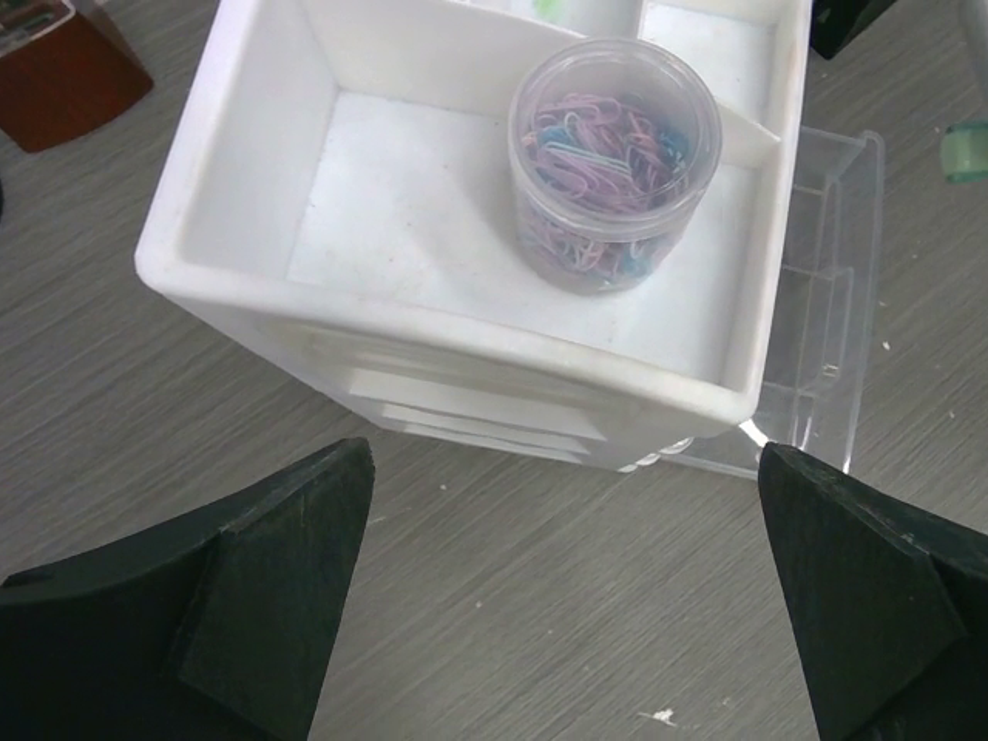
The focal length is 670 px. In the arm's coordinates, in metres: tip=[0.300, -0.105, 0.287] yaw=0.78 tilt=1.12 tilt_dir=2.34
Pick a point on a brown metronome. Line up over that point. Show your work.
Brown metronome: pixel (36, 54)
Going straight down, the gripper lands at: (548, 510)
Gap right in the picture ≈ -0.305 m
Gap up in the picture ≈ 0.256 m
Picture right, in the arm's axes = (cos(yaw), sin(yaw)) = (cos(0.78), sin(0.78)) = (0.711, 0.703)
Picture up, in the arm's axes = (-sin(yaw), cos(yaw)) = (-0.703, 0.711)
Move = gap right × picture right + gap up × picture up = -0.305 × (0.711, 0.703) + 0.256 × (-0.703, 0.711) = (-0.397, -0.032) m
New position = tip + move = (0.300, -0.105) + (-0.397, -0.032) = (-0.097, -0.137) m
Distance to move = √((-0.397)² + (-0.032)²) = 0.398 m
Lined up already (within 0.02 m)? 0.398 ≥ 0.02, so no
